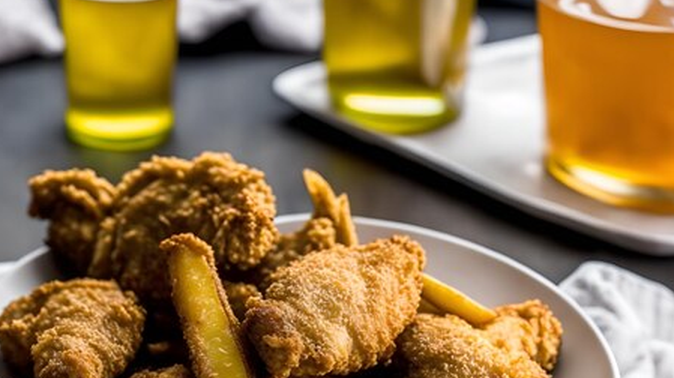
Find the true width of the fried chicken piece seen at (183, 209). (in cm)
5.6

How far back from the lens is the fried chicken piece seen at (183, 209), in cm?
89.1

